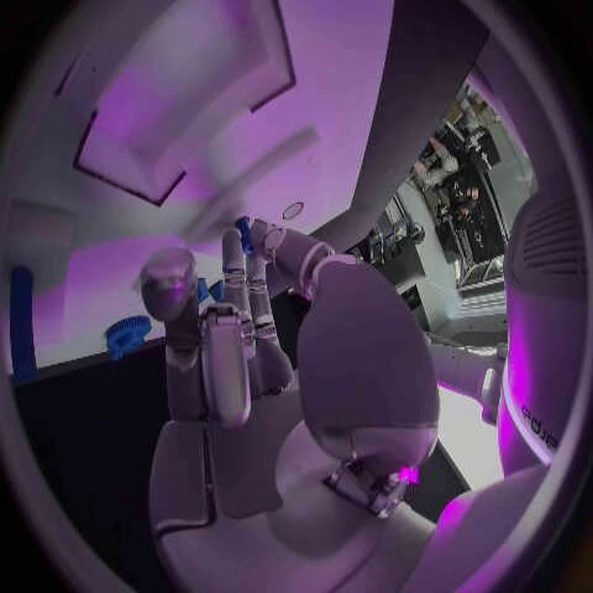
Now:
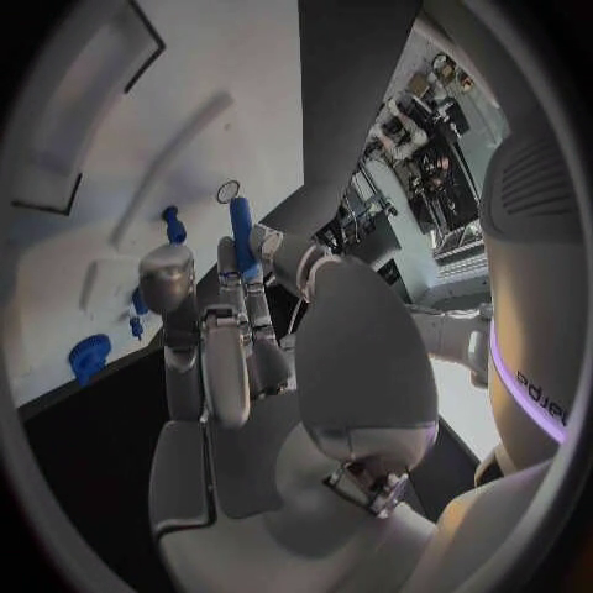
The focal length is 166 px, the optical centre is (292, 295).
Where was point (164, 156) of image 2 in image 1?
[253, 171]
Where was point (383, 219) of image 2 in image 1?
[410, 244]
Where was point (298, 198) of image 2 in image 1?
[339, 220]
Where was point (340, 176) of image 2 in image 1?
[380, 203]
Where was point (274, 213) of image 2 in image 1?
[318, 231]
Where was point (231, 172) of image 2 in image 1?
[300, 195]
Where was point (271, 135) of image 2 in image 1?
[338, 167]
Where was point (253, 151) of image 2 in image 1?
[321, 179]
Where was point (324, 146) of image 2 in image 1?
[374, 178]
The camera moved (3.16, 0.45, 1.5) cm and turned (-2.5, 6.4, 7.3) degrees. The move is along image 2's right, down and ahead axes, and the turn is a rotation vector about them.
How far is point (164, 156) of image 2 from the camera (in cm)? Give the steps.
In image 1: (253, 171)
Lens distortion: too large to triangulate
Estimated depth: about 6.4 cm
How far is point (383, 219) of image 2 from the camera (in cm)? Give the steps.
In image 1: (410, 244)
Lens distortion: too large to triangulate
Estimated depth: about 135.0 cm
